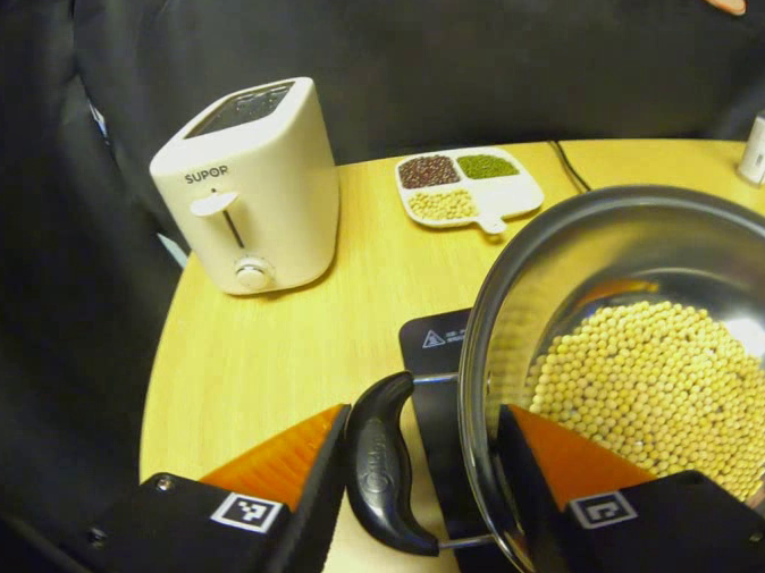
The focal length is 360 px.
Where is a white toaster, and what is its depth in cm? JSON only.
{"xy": [253, 191], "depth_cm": 22.3}
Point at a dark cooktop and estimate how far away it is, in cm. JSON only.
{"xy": [434, 337], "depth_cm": 21.3}
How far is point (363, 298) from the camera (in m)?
0.298
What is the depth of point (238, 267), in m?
0.266
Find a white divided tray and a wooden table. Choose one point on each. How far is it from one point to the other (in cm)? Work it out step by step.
White divided tray: at (472, 191), depth ≈ 38.2 cm
Wooden table: at (262, 360), depth ≈ 25.5 cm
Offset in the image plane ≈ 25.0 cm
Depth offset = 38.2 - 25.5 = 12.7 cm
Straight-line distance = √(offset in the image plane² + depth offset²) = √(25.0² + 12.7²) = 28.0 cm
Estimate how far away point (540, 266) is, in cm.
17.1
